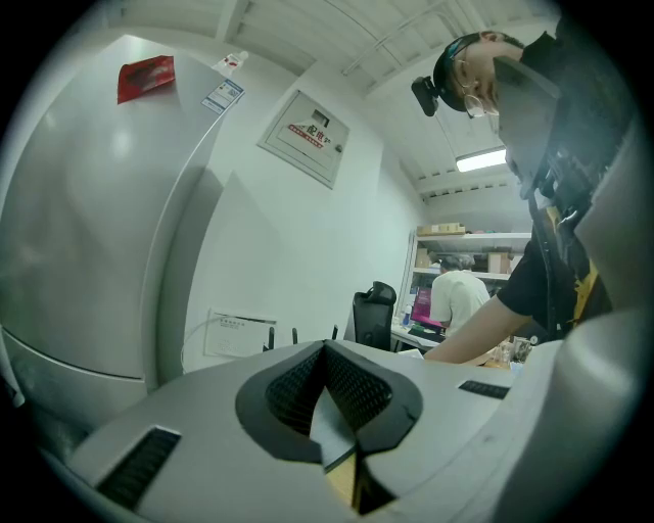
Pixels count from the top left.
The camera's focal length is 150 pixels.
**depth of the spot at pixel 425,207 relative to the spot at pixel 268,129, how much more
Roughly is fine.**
70 in

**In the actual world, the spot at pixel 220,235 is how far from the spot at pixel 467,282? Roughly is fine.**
52 in

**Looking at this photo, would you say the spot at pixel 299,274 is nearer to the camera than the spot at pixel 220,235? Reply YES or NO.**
NO

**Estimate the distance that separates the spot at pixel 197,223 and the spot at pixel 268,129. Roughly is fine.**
23 in

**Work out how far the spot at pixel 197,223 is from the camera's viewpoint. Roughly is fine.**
21 in

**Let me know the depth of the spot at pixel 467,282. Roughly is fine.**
29 in

